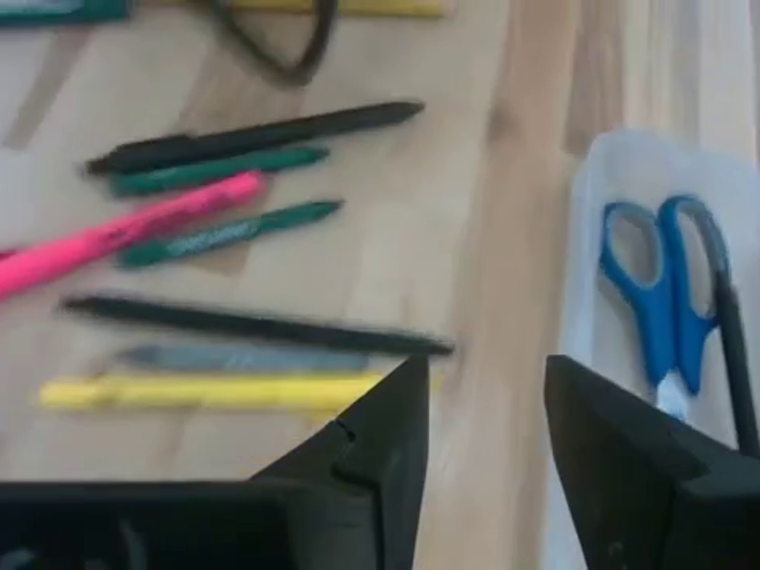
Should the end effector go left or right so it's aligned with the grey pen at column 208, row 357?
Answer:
Left
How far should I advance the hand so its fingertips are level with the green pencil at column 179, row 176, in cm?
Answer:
11.3 centimeters
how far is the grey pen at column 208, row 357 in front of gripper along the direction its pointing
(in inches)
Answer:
2.9 inches
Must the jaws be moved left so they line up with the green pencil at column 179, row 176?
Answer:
Yes
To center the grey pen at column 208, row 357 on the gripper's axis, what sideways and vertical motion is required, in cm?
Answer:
Left: 9.8 centimeters and down: 3.5 centimeters
